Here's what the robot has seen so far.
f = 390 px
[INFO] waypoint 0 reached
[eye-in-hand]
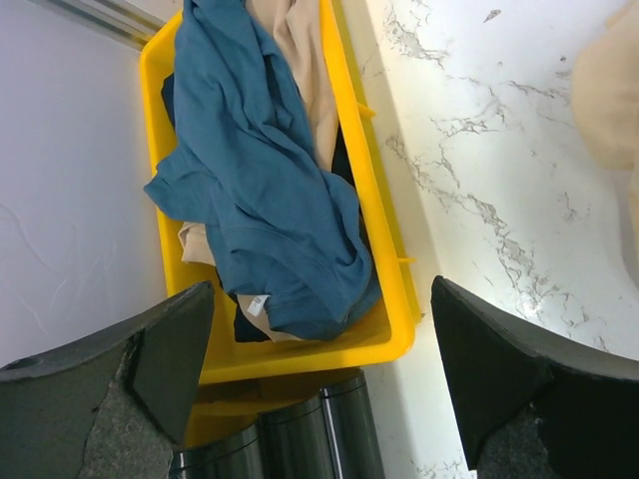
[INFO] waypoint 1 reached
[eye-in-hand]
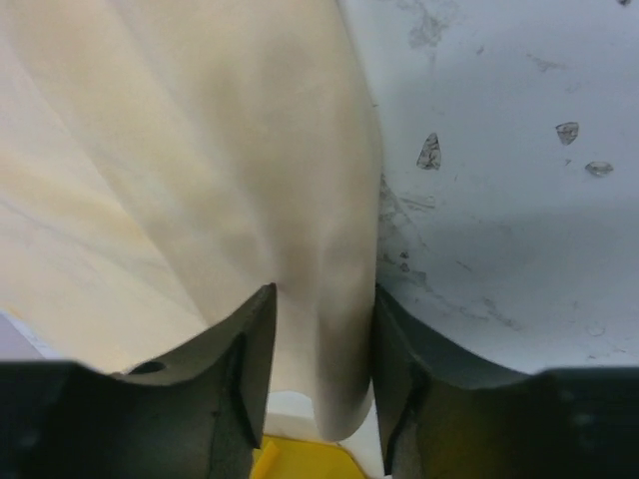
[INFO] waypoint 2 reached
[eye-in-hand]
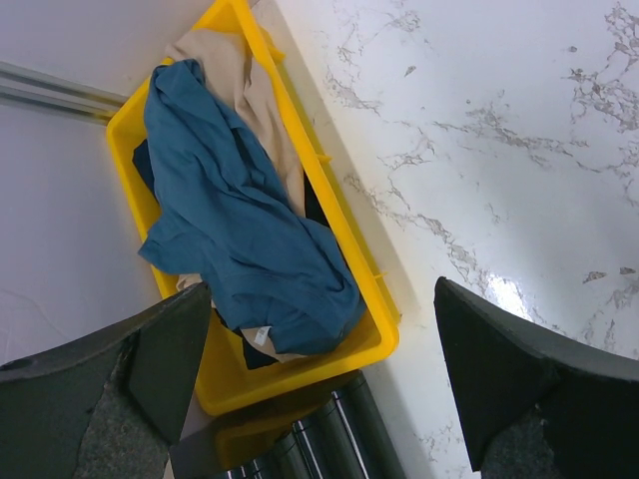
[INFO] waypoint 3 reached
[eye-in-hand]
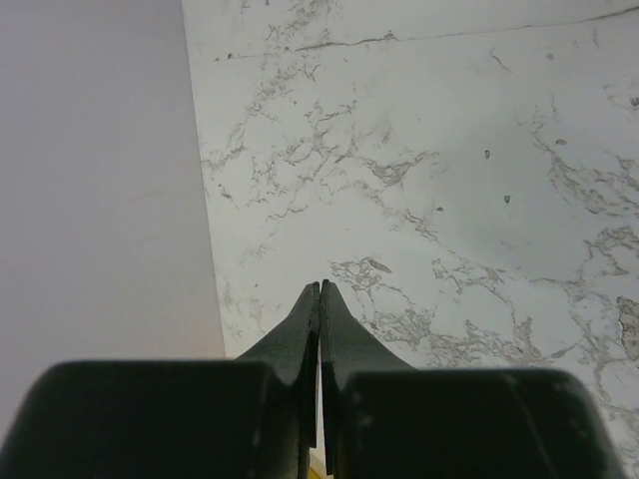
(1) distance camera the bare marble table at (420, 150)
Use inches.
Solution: 8.3 inches.
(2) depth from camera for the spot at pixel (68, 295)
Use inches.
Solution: 15.0 inches.
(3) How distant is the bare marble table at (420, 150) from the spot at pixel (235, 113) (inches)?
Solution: 8.0 inches.
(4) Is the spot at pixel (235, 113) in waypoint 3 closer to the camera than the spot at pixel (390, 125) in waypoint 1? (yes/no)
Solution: No.
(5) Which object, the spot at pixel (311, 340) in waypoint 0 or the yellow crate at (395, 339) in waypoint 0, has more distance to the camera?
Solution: The spot at pixel (311, 340) in waypoint 0.
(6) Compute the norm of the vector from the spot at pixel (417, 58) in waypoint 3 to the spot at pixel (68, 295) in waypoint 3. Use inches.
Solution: 14.9 inches.
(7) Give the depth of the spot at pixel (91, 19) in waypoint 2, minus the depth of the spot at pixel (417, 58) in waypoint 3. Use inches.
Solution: 6.8 inches.
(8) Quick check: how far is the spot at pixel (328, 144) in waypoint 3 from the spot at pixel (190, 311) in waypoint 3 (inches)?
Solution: 12.2 inches.
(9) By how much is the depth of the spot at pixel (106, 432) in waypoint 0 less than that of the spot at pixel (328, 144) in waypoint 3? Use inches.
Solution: 7.5 inches.
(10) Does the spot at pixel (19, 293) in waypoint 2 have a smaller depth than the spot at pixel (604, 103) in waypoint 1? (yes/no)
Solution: No.
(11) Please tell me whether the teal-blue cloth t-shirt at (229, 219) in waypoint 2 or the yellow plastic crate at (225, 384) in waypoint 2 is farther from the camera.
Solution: The yellow plastic crate.
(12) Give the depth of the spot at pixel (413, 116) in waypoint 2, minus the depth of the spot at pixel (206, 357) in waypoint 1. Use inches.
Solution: 10.8 inches.
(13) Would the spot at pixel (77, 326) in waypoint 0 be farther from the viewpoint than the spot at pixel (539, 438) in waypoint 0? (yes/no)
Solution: Yes.
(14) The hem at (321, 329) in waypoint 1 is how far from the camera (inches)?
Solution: 5.3 inches.
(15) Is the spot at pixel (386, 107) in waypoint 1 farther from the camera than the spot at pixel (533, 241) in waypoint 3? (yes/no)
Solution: No.
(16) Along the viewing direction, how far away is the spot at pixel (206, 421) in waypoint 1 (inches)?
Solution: 2.3 inches.
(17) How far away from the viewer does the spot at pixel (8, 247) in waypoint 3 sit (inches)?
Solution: 13.3 inches.
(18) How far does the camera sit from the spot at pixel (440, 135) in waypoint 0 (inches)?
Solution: 11.8 inches.
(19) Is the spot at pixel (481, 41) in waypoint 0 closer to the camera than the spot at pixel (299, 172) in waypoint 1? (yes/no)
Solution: No.
